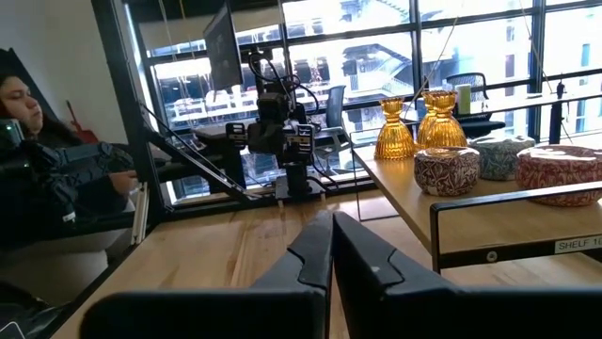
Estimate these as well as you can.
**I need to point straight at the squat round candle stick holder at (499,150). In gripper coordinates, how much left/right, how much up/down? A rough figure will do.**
Right by 19 cm, down by 4 cm

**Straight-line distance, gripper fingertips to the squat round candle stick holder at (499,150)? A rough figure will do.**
Roughly 29 cm

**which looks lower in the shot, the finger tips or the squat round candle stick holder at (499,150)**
The finger tips

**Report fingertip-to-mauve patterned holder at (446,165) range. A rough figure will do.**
Roughly 22 cm

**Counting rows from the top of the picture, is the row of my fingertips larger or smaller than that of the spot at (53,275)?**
Smaller

